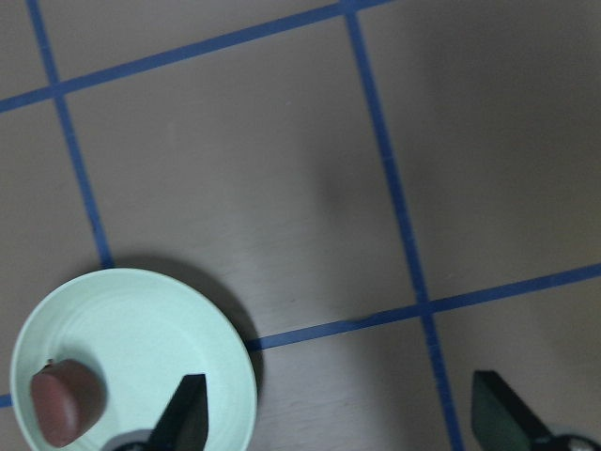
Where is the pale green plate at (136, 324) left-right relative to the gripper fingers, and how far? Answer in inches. That's 5.9 inches to the left.
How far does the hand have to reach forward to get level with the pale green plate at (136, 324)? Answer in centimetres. 19.6 centimetres.
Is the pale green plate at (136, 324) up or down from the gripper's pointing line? Move the gripper down.
